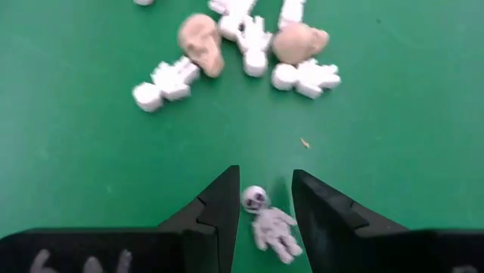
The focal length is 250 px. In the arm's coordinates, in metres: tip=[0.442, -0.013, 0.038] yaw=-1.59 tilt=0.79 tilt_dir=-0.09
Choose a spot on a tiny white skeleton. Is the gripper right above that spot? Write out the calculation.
Tiny white skeleton: pixel (270, 222)
Going straight down, the gripper lands at: (265, 181)
Offset right in the picture ~ 0.002 m
Offset up in the picture ~ -0.018 m
Picture right, in the arm's axes = (cos(yaw), sin(yaw)) = (cos(-1.59), sin(-1.59)) = (-0.019, -1.000)
Picture up, in the arm's axes = (-sin(yaw), cos(yaw)) = (1.000, -0.019)
Move = offset right * picture right + offset up * picture up = 0.002 * (-0.019, -1.000) + (-0.018) * (1.000, -0.019) = (-0.018, -0.002) m
Goal = tip + move = (0.442, -0.013) + (-0.018, -0.002) = (0.424, -0.015) m
Length of the move = sqrt((-0.018)**2 + (-0.002)**2) = 0.018 m
Lined up (within 0.02 m)? 0.018 < 0.02, so yes
